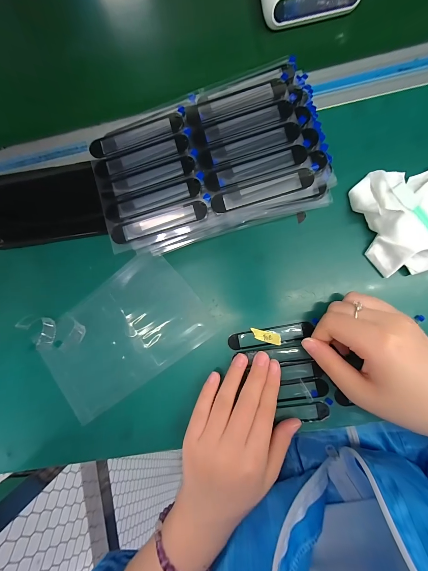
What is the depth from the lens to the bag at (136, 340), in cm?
23.4
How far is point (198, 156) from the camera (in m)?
0.18
